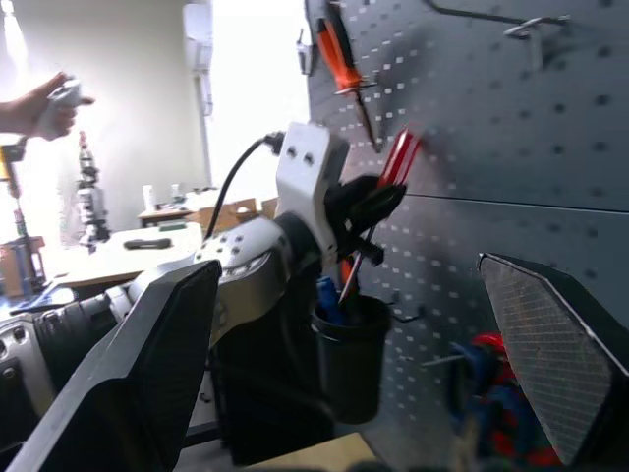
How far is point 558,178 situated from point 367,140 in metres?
0.24

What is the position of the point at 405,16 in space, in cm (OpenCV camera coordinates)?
(8.6, -19.7, 34.3)

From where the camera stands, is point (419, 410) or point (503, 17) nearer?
point (503, 17)

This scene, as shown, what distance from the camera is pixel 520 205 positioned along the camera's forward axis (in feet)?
0.84

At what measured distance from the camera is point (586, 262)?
0.710 ft

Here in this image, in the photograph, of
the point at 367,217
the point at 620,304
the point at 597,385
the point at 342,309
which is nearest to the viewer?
the point at 597,385

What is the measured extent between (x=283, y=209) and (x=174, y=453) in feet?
0.76

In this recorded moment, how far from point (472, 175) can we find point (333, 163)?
111 millimetres

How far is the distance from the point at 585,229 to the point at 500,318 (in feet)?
0.53

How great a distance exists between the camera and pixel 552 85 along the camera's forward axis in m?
0.22

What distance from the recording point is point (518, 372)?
86 millimetres

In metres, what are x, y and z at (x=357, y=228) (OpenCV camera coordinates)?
(0.039, -0.006, 0.315)

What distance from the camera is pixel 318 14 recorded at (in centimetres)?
47.4

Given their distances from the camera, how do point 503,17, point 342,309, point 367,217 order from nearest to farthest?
point 503,17
point 367,217
point 342,309

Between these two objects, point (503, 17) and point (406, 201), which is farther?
point (406, 201)

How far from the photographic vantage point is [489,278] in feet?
0.33

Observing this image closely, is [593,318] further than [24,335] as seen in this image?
No

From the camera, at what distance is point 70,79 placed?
0.62 metres

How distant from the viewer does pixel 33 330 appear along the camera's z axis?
0.740ft

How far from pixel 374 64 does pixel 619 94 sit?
25.2 centimetres

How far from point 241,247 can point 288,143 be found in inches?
3.08

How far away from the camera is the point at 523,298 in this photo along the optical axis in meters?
0.08

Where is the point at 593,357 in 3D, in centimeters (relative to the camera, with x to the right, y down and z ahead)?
(4.7, 2.0, 6.4)
